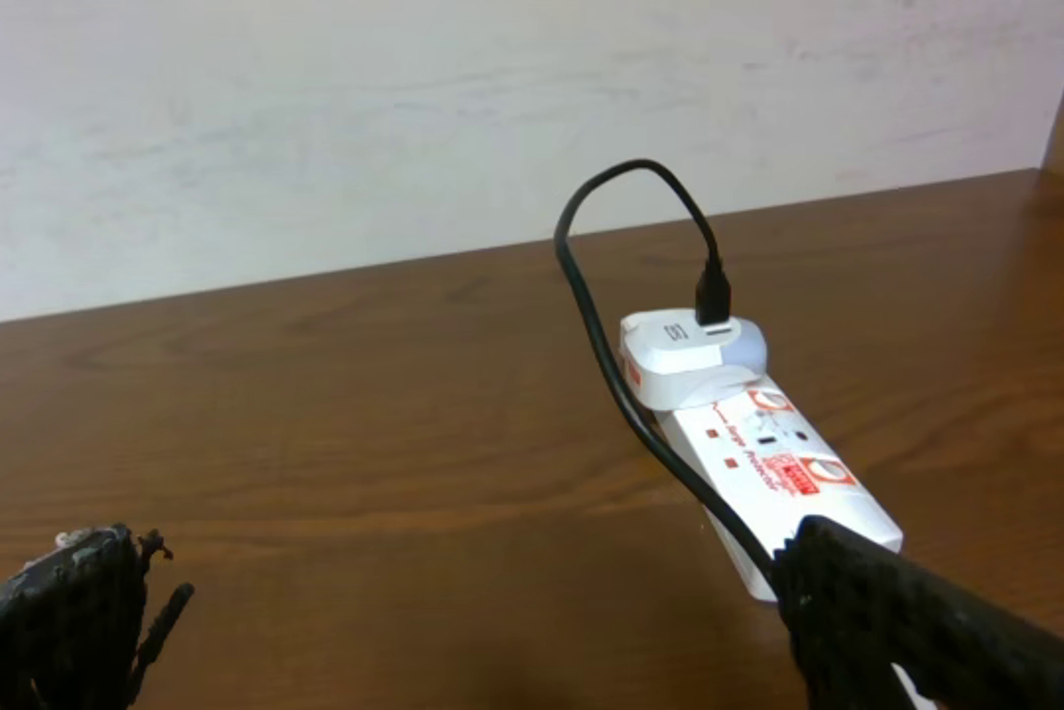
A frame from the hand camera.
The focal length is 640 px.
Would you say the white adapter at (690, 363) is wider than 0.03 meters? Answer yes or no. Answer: yes
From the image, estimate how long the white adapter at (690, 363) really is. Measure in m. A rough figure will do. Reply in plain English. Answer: Roughly 0.07 meters at its longest.
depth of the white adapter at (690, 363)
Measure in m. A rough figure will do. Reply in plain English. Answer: It's roughly 0.33 meters from the lens.
